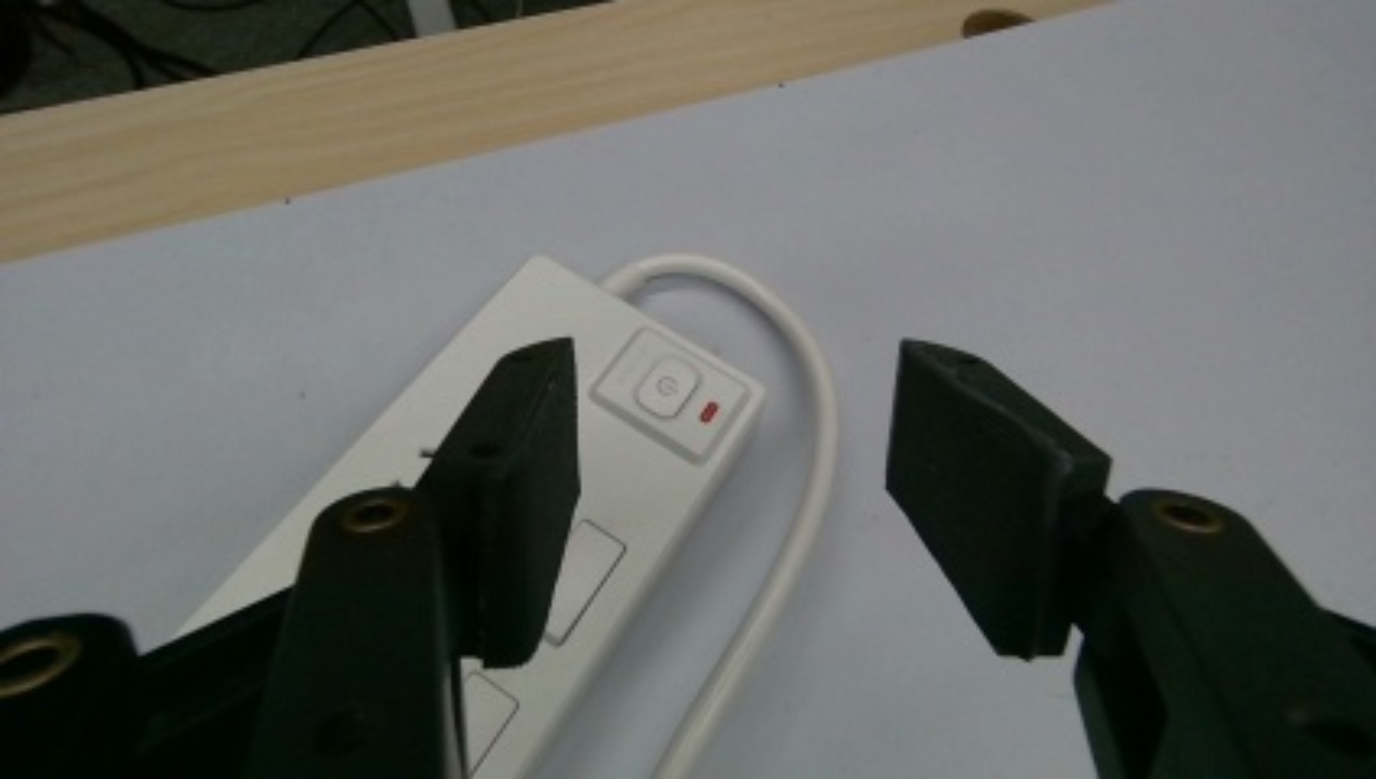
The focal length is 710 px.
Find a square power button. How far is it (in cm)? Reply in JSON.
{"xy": [660, 387], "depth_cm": 19.9}
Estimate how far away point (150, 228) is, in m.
0.26
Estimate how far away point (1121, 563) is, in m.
0.07
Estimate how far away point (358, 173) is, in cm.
27.7
